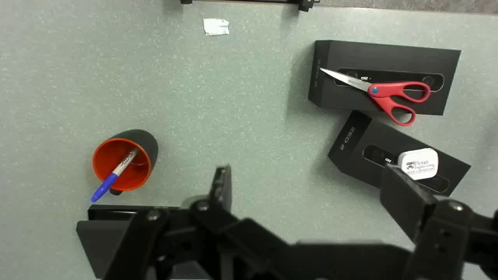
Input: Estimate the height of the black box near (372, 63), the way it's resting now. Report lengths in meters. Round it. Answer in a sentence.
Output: I'd say 0.08 metres.
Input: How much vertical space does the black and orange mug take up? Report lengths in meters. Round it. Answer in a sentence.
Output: It's 0.09 metres tall.
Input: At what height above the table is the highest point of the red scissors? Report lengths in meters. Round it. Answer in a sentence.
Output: It reaches 0.08 metres.
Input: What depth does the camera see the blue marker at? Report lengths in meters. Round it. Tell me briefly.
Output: Somewhere near 0.44 metres.
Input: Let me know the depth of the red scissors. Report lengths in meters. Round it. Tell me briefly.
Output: 0.43 metres from the camera.
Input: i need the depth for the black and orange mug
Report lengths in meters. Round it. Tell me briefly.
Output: Approximately 0.48 metres.
